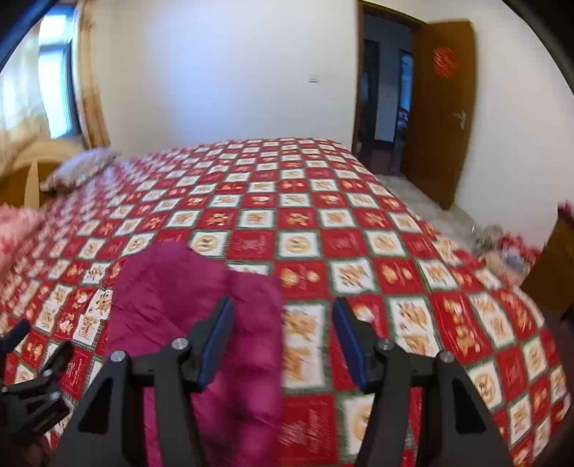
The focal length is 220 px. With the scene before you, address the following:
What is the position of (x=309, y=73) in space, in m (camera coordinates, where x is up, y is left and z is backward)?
(1.537, -0.229, -1.715)

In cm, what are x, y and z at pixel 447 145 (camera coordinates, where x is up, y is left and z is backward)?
(88.3, -157.1, -162.2)

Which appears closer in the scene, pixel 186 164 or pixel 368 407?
pixel 368 407

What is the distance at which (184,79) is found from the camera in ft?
5.175

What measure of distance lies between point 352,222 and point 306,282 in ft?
0.719

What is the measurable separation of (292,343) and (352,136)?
2.304 m

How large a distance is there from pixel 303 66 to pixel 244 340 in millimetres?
2245

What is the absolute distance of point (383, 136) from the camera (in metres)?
3.673

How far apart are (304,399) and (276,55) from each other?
7.608 feet

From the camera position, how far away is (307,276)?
386 mm

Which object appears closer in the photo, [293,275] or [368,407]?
[368,407]

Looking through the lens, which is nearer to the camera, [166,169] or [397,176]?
[166,169]

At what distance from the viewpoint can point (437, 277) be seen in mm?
363

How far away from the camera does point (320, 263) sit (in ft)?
1.342

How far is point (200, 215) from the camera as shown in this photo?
1.794 feet

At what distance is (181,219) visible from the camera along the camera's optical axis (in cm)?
52.8

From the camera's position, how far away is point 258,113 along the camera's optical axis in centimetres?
190.9

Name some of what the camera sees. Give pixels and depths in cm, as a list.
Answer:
- checked bedspread (359, 230): 48.9 cm
